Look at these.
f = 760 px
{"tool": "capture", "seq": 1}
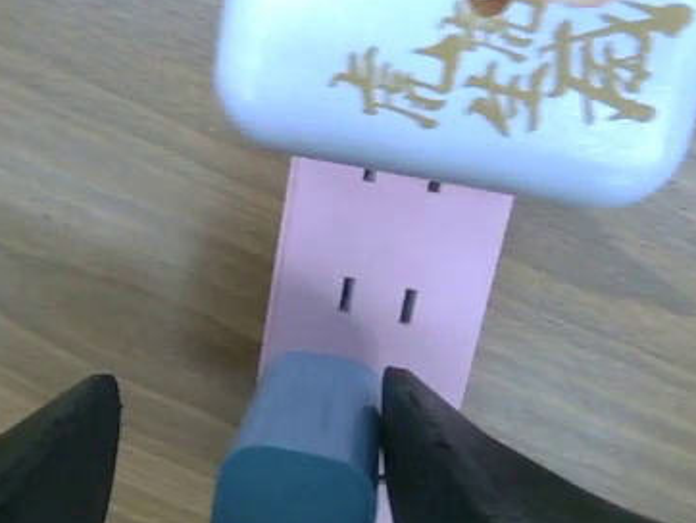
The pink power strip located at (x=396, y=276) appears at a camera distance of 15.4cm.
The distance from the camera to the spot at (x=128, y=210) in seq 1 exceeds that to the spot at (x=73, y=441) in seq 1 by 7.0cm.
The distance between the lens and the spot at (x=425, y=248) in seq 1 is 15.3cm.
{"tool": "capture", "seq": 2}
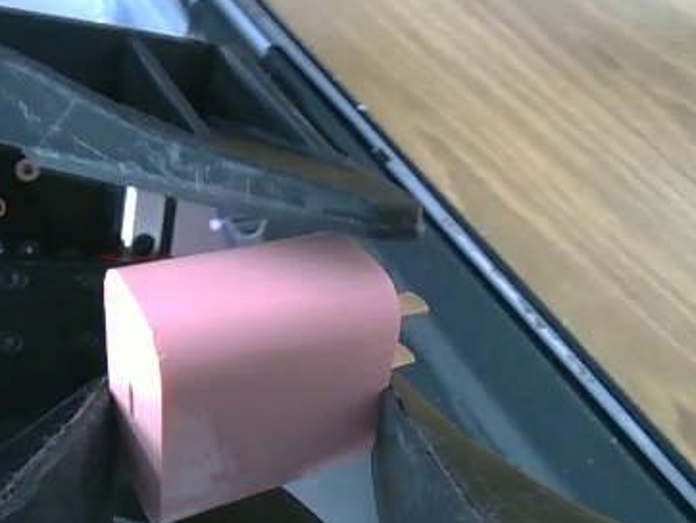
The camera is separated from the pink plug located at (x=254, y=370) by 11.8cm.
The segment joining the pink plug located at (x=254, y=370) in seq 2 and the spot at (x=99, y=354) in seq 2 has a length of 7.7cm.
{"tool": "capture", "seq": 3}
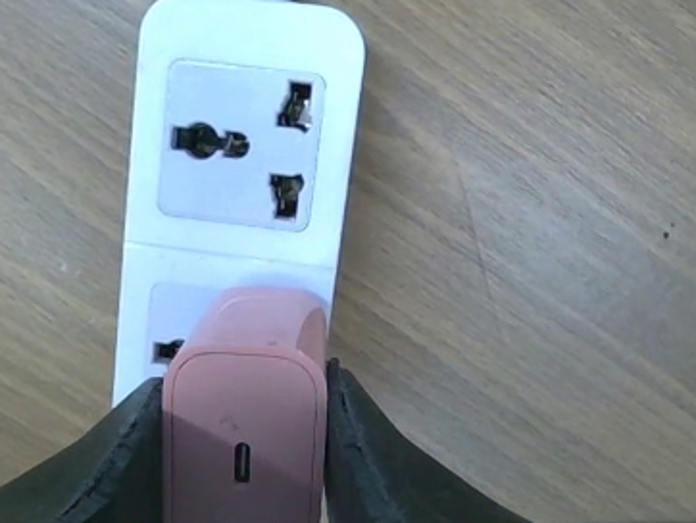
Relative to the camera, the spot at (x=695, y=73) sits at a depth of 19.1cm.
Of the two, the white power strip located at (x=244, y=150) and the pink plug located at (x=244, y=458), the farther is the white power strip.
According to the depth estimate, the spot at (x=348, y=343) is 20.3cm from the camera.
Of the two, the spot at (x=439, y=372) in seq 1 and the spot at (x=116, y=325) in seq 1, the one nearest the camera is the spot at (x=439, y=372) in seq 1.
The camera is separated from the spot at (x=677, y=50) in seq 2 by 30.1cm.
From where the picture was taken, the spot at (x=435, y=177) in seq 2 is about 41.7cm away.
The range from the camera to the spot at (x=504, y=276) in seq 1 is 18.6cm.
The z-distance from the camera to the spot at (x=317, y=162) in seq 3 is 16.4cm.
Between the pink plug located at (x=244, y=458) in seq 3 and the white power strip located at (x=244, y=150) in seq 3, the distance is 6.8cm.
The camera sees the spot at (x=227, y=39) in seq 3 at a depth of 15.9cm.
